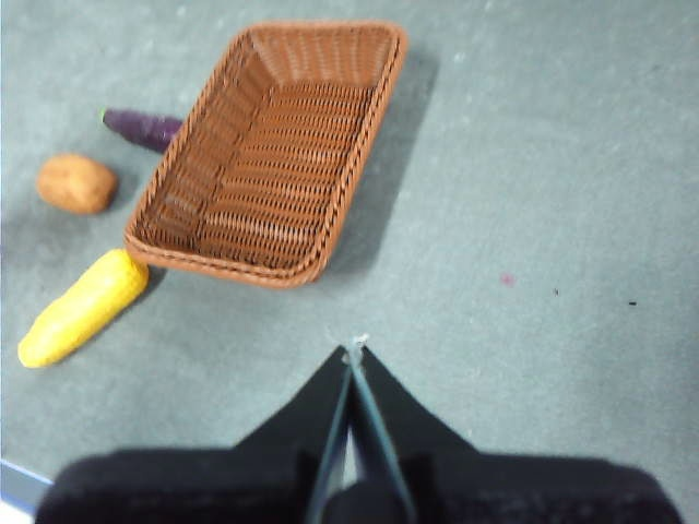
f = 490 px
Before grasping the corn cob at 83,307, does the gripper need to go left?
Yes.
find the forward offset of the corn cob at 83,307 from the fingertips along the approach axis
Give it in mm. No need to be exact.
274
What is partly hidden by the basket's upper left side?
A purple eggplant
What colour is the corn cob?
The corn cob is yellow.
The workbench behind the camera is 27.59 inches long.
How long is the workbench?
The workbench is 27.59 inches long.
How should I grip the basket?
Pinch one side of its rim with a finger on each side of the wall, and lift it gently.
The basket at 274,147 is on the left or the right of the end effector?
left
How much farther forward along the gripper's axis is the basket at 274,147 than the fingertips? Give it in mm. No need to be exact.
406
